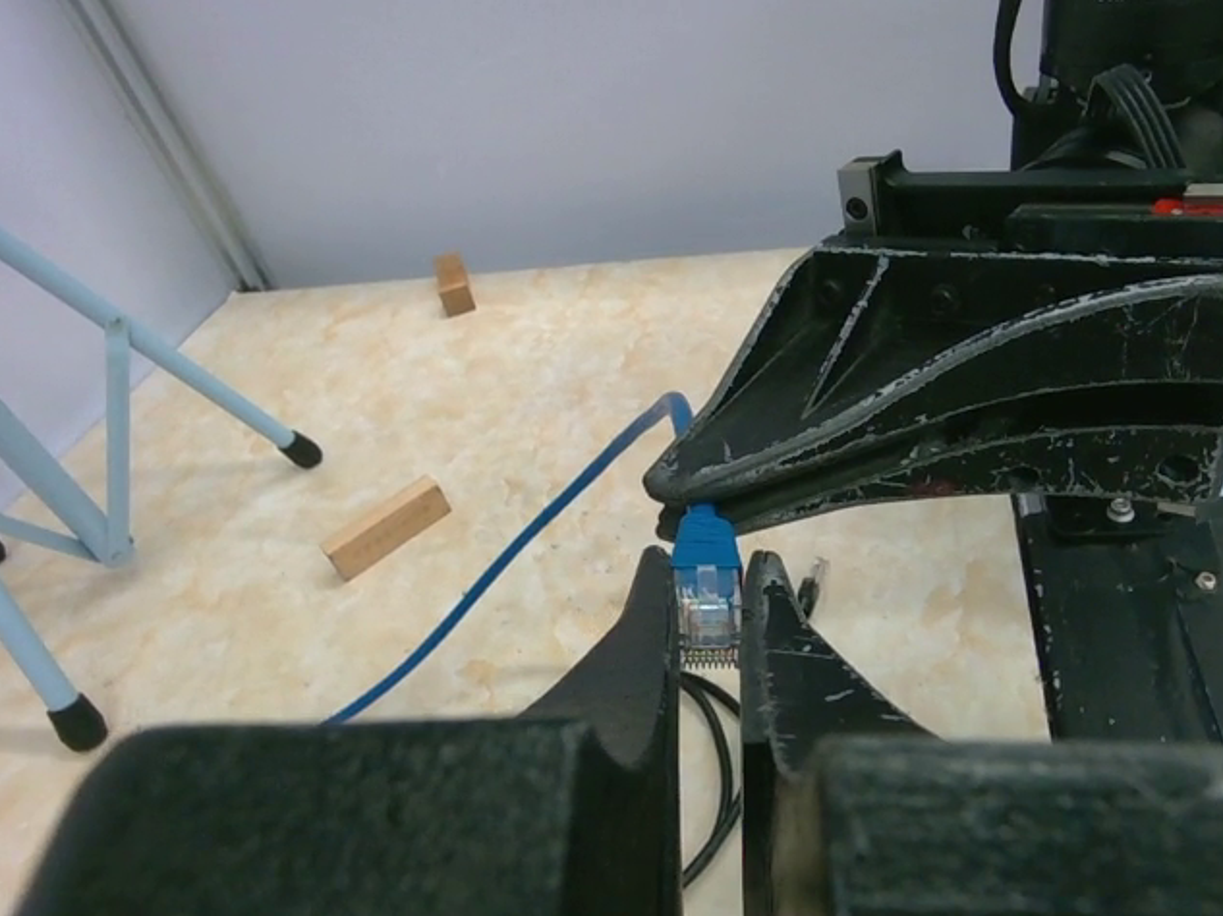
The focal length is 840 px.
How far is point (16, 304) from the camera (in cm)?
64.8
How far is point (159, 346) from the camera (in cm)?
48.7
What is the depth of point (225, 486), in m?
0.587
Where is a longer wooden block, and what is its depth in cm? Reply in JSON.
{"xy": [420, 507], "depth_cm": 51.0}
